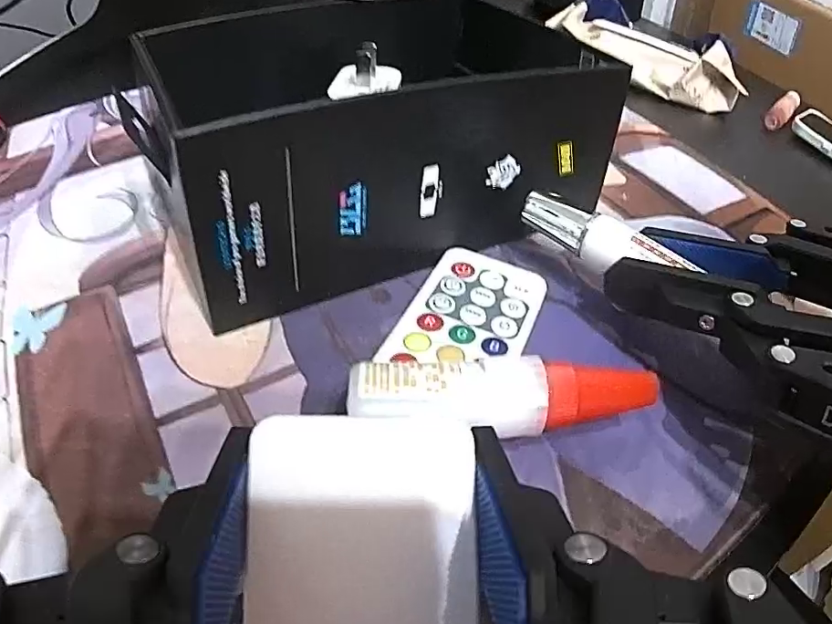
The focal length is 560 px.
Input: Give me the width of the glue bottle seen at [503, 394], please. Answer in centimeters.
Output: That'd be about 2.1 cm.
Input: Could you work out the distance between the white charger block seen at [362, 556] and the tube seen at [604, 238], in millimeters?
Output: The distance is about 132 mm.
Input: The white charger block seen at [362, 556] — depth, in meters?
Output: I'd estimate 0.093 m.
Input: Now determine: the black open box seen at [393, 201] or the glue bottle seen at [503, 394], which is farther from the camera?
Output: The more distant is the black open box.
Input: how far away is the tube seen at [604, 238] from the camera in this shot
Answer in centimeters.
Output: Approximately 17.5 cm.
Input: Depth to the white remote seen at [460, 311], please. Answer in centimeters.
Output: Somewhere near 18.0 cm.
